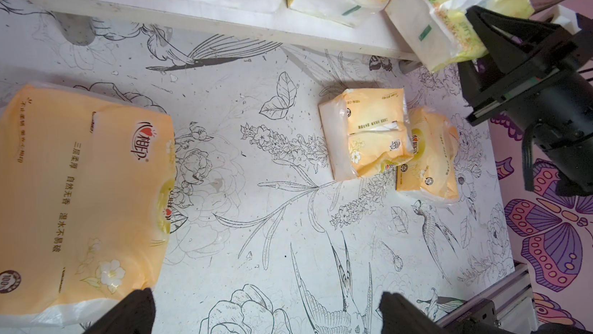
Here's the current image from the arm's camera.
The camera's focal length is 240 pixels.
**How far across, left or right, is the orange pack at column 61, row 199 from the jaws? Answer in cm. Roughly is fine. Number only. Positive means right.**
-13

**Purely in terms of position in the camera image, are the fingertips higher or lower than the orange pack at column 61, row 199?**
lower

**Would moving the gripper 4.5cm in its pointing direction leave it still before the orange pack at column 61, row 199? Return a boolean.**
true

